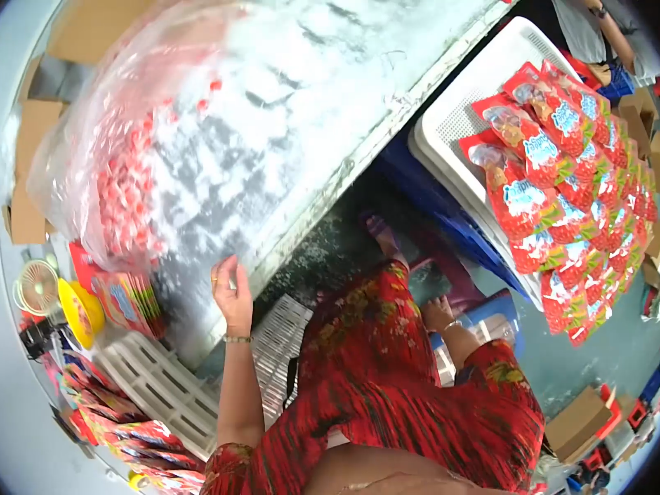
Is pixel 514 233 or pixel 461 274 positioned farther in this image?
pixel 461 274

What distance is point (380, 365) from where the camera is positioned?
44.4cm

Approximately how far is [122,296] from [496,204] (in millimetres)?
746

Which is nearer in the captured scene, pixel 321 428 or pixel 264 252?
pixel 321 428

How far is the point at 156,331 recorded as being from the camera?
0.436 metres

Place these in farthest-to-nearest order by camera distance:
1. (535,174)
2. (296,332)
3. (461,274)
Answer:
1. (296,332)
2. (461,274)
3. (535,174)

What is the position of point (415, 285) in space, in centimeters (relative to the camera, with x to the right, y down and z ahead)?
(36.1, 15.9, 102.7)

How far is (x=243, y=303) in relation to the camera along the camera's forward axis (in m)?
0.359

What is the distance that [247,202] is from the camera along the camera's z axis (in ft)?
1.281

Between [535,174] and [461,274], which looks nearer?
[535,174]

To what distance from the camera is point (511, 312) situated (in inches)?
20.66

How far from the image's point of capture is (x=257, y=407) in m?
0.318

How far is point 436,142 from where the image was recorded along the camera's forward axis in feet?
1.234

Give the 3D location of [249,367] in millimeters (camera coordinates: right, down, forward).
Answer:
(-118, 179, 337)

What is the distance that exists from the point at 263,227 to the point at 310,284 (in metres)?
0.743

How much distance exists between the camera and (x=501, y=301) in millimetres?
531

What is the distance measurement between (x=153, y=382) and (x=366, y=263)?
0.848 m

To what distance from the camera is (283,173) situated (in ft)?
1.224

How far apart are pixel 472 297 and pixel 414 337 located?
278 millimetres

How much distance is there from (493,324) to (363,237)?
597 millimetres

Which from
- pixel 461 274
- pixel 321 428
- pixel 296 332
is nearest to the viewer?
pixel 321 428

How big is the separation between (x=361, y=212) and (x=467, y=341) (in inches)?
27.12

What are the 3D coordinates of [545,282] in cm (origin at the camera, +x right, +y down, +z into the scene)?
(42.7, 6.8, 36.7)
